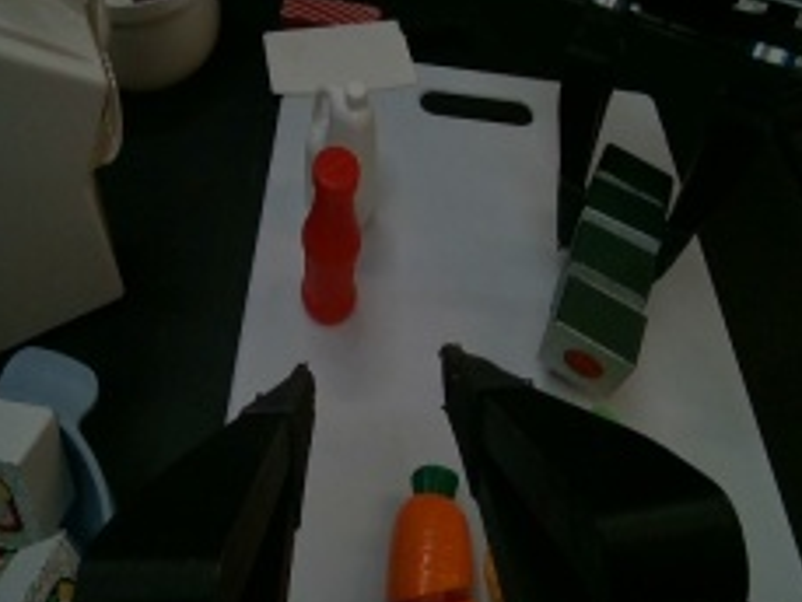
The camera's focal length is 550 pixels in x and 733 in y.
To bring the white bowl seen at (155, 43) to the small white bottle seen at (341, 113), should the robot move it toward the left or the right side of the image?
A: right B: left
A
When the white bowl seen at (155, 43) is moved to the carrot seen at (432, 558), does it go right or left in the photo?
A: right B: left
A
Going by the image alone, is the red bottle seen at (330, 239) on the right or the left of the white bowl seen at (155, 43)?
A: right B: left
A
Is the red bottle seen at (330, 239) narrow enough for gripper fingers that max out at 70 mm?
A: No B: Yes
B
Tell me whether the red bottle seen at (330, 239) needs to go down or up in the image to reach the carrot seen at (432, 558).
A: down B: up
A
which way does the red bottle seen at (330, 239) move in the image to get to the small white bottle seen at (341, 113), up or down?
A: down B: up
B
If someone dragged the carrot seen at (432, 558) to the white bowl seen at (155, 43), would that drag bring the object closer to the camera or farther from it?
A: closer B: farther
B
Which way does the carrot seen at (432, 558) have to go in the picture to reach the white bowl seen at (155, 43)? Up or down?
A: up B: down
A
